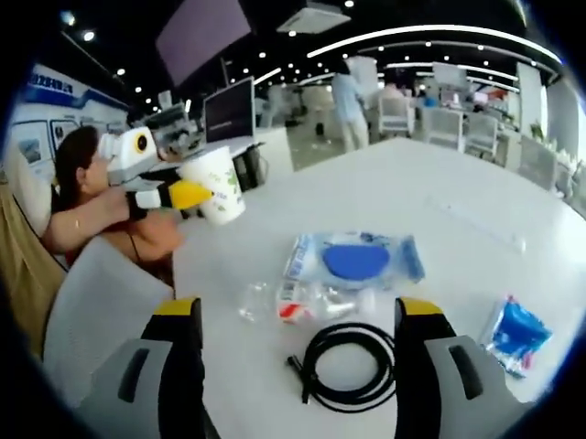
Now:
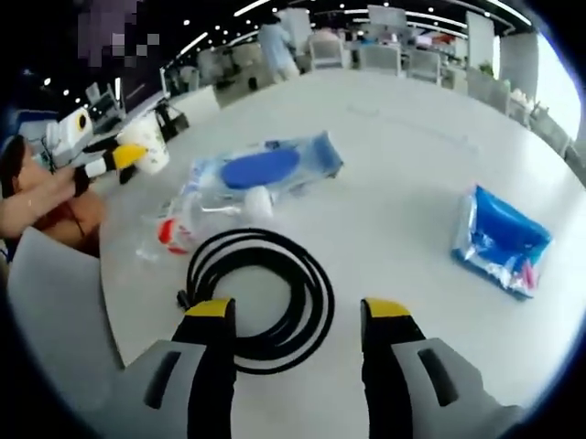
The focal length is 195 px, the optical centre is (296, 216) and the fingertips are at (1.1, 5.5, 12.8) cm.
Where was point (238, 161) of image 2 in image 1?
[339, 248]
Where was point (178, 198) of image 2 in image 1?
[302, 286]
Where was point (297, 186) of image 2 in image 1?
[389, 286]
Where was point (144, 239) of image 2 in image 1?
[248, 301]
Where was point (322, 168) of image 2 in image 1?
[408, 274]
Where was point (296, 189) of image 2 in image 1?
[387, 288]
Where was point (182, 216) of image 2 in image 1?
[309, 304]
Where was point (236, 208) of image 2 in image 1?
[351, 304]
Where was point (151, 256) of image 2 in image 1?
[252, 317]
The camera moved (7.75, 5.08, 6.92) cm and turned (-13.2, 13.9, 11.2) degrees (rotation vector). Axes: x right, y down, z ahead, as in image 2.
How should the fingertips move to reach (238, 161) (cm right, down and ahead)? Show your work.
Match in image 1: (339, 248)
Lens distortion: too large to triangulate
Depth ~ 26.7 cm
Right of the camera ~ -8.4 cm
Down from the camera ~ -8.0 cm
Offset = (right, down, depth) - fingertips = (-8.4, -8.0, 26.7) - (1.1, 5.5, 12.8) = (-9.5, -13.5, 13.9) cm
Between the fingers? no
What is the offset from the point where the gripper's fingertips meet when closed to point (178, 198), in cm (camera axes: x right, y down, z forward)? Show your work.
Match in image 1: (302, 286)
Lens distortion: too large to triangulate
Depth ~ 16.6 cm
Right of the camera ~ -11.7 cm
Down from the camera ~ -1.7 cm
Offset = (right, down, depth) - fingertips = (-11.7, -1.7, 16.6) - (1.1, 5.5, 12.8) = (-12.8, -7.2, 3.8) cm
Between the fingers? no
